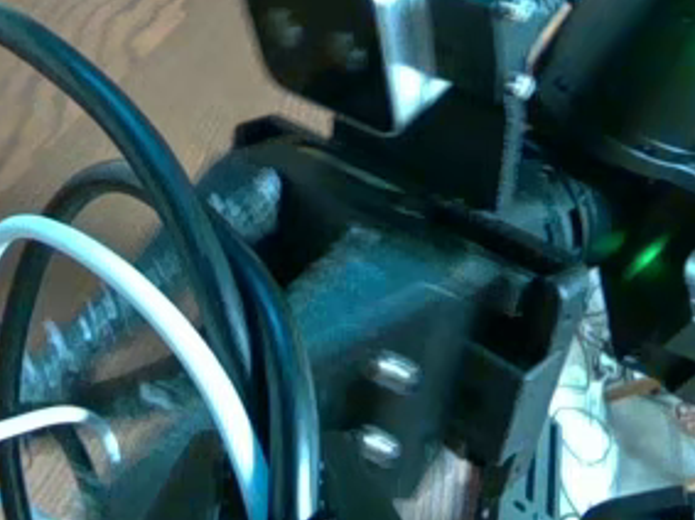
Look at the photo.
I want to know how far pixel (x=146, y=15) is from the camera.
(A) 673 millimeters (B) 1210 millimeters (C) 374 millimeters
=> A
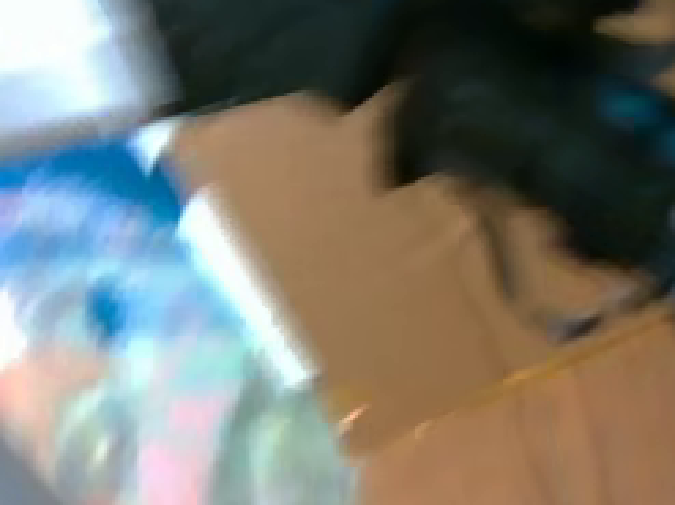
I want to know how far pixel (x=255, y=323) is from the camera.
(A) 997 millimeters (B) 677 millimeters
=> A
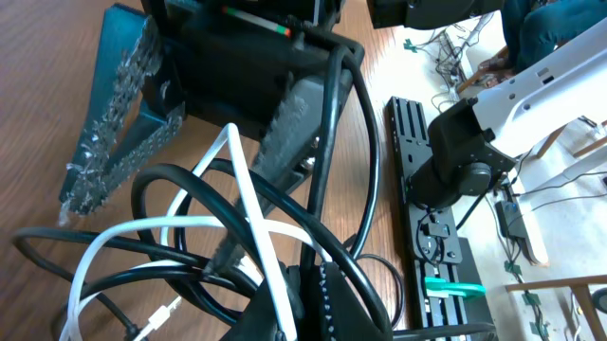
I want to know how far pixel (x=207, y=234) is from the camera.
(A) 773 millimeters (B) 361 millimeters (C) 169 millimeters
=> B
